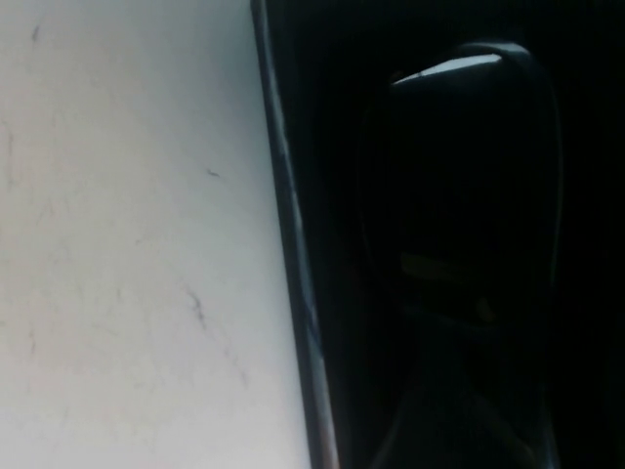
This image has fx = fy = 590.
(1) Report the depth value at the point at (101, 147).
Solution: 0.138 m
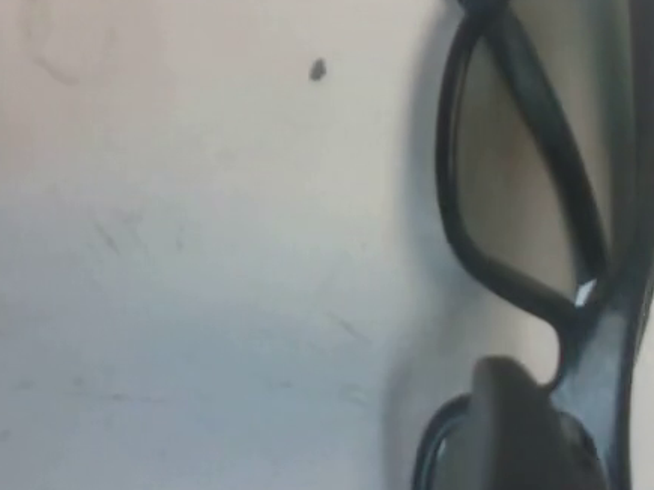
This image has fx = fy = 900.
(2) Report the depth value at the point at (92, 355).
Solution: 0.206 m
